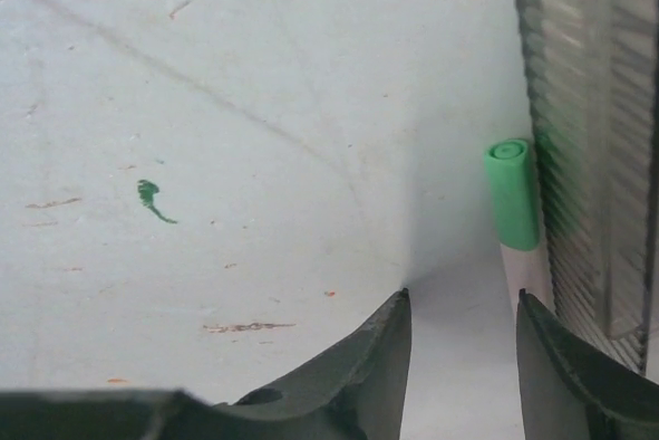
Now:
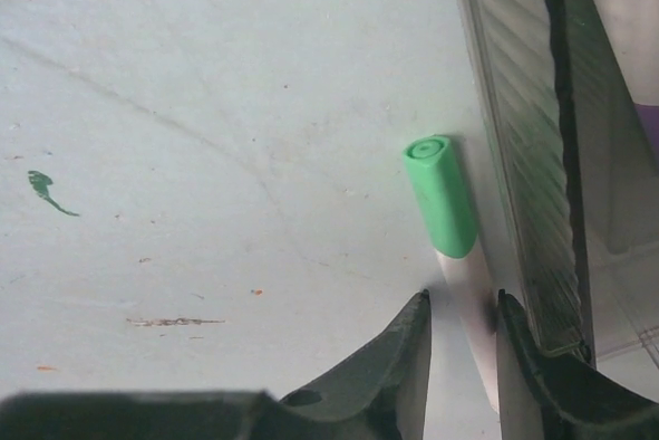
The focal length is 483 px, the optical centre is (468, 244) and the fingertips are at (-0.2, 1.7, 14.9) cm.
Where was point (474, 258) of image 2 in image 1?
[538, 252]
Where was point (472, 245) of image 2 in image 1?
[539, 239]
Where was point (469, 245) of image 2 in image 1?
[538, 239]
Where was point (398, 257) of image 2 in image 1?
[461, 254]
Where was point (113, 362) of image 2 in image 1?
[182, 371]
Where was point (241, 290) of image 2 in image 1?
[315, 293]
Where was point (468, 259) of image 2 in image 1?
[530, 254]
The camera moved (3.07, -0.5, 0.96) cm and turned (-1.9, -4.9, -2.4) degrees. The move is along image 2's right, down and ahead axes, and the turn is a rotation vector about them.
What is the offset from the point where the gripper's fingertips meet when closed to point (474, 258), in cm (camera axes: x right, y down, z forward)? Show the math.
In image 1: (538, 252)
Lens distortion: small
Without the rotation = (538, 252) rotated by (1.9, 4.9, 2.4) degrees = (581, 240)
Shift in x = 581 - 474 = 107 px
Pixels from centre = 581 - 468 = 113 px
Depth = (focal length × move right - pixels from centre × move ahead) / shift = (483 × 3.07 - 113 × 0.96) / 107 = (1482.81 - 108.48) / 107 = 1374.33 / 107 = 12.8 cm
Right of the camera = (x - centre x) × depth / focal length = (474 - 468) × 12.8 / 483 = 0.2 cm
Down from the camera = (y - centre y) × depth / focal length = (258 - 244) × 12.8 / 483 = 0.4 cm
From the fingertips = (right, down, depth) - fingertips = (0.2, 0.4, 12.8) - (-0.2, 1.7, 14.9) = (0.4, -1.3, -2.1) cm
Between the fingers? no
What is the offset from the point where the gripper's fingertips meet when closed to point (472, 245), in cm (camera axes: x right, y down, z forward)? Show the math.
In image 1: (539, 239)
Lens distortion: small
Without the rotation = (539, 239) rotated by (1.9, 4.9, 2.4) degrees = (582, 227)
Shift in x = 582 - 472 = 110 px
Pixels from centre = 582 - 468 = 114 px
Depth = (focal length × move right - pixels from centre × move ahead) / shift = (483 × 3.07 - 114 × 0.96) / 110 = (1482.81 - 109.44) / 110 = 1373.37 / 110 = 12.5 cm
Right of the camera = (x - centre x) × depth / focal length = (472 - 468) × 12.5 / 483 = 0.1 cm
Down from the camera = (y - centre y) × depth / focal length = (245 - 244) × 12.5 / 483 = 0.0 cm
From the fingertips = (right, down, depth) - fingertips = (0.1, 0.0, 12.5) - (-0.2, 1.7, 14.9) = (0.3, -1.7, -2.4) cm
Between the fingers? no
